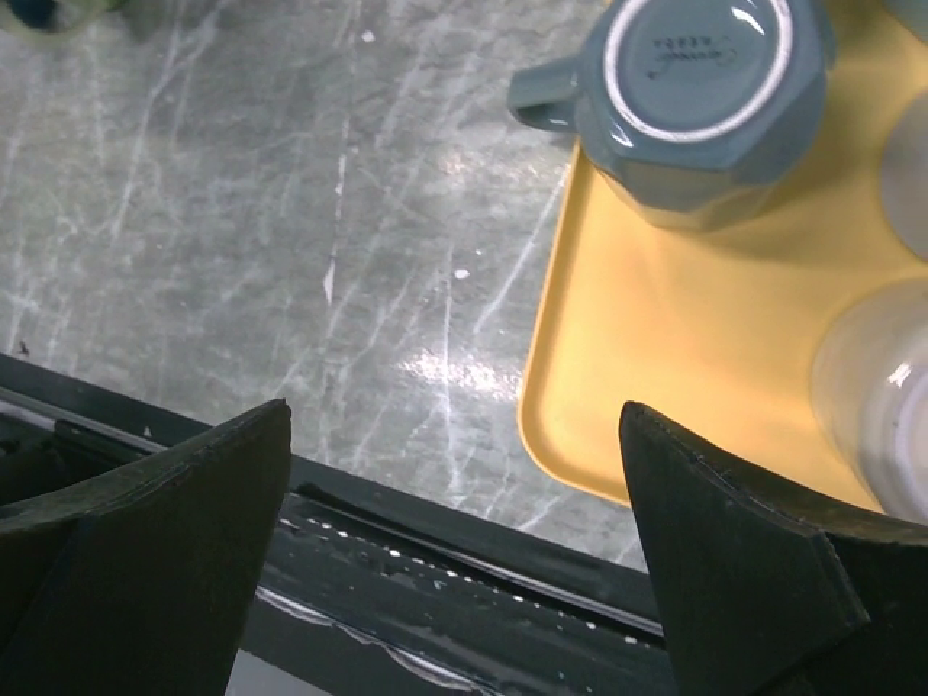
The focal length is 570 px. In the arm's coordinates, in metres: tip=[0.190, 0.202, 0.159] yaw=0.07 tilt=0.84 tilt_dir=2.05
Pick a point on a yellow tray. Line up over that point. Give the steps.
Yellow tray: pixel (703, 326)
Where the gripper would land: (591, 349)
Error right in the image ~ 0.052 m
Error up in the image ~ 0.013 m
Image right, in the arm's axes = (cos(yaw), sin(yaw)) = (cos(0.07), sin(0.07)) = (0.998, 0.070)
Image up, in the arm's axes = (-sin(yaw), cos(yaw)) = (-0.070, 0.998)
Move = error right * image right + error up * image up = 0.052 * (0.998, 0.070) + 0.013 * (-0.070, 0.998) = (0.051, 0.017) m
Goal = tip + move = (0.190, 0.202) + (0.051, 0.017) = (0.241, 0.219) m
Distance to move = sqrt(0.051**2 + 0.017**2) = 0.054 m
Already lined up (within 0.02 m)? 0.054 >= 0.02, so no
